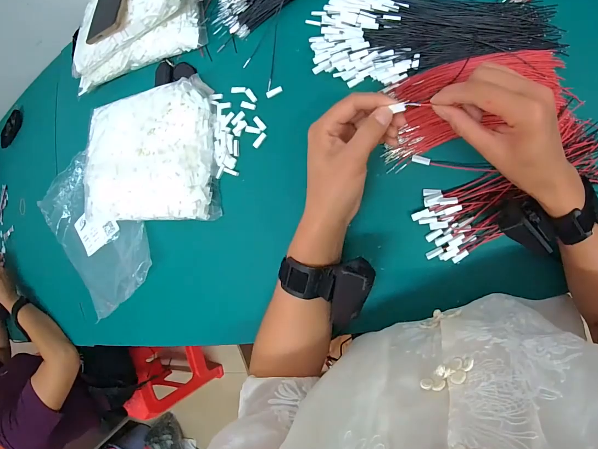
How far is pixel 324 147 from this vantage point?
0.280m

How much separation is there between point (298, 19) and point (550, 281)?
0.426m

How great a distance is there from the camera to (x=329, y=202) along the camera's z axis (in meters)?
0.289

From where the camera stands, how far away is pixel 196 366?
46.99 inches

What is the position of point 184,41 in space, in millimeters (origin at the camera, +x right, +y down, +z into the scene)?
(-165, -240, 388)

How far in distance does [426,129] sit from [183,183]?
28.2 cm

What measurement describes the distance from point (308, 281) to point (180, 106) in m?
0.271

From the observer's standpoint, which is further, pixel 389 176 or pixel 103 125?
pixel 103 125

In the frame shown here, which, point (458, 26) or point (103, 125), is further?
point (103, 125)

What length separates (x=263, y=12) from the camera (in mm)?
359

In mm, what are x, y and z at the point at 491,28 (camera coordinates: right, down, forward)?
(202, -225, 286)

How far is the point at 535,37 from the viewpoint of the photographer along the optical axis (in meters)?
0.273

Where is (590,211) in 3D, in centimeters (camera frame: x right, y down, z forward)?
(23.8, -1.3, 20.3)

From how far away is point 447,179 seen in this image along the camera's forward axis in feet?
1.077

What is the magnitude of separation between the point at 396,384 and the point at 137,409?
103.3 centimetres

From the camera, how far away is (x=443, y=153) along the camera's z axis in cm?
32.6

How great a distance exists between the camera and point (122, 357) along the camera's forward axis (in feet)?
2.805

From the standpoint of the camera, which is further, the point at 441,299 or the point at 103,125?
the point at 103,125

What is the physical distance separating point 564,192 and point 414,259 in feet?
0.586

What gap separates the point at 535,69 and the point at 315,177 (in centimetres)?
27.9

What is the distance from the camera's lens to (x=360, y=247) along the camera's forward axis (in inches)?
14.81
